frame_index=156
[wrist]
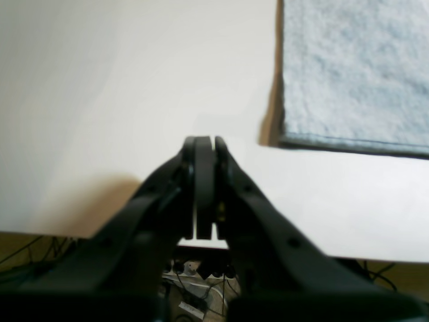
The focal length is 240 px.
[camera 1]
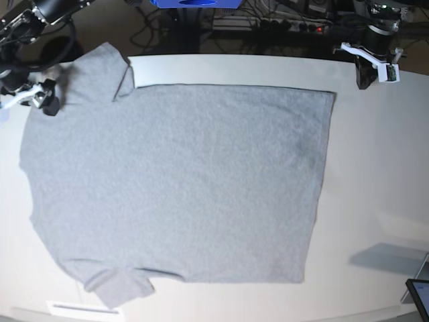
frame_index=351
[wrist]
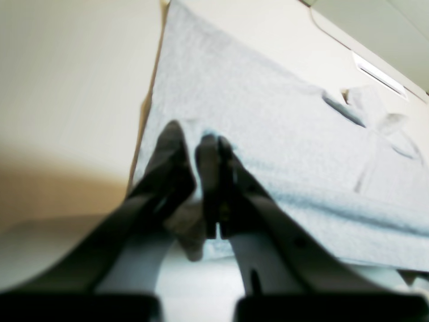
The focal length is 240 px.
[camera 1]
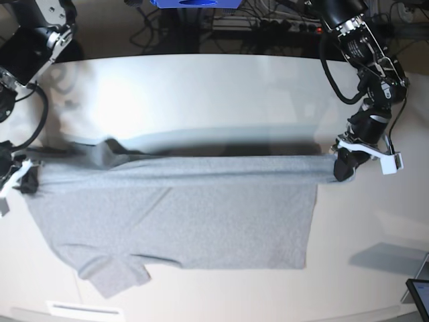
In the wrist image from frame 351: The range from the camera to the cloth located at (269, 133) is 0.345 m.
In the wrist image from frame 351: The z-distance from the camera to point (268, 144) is 0.334 m.
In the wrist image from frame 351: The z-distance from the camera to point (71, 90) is 0.228 m.
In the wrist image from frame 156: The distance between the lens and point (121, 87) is 0.191 m.
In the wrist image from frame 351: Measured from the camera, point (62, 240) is 0.179 m away.
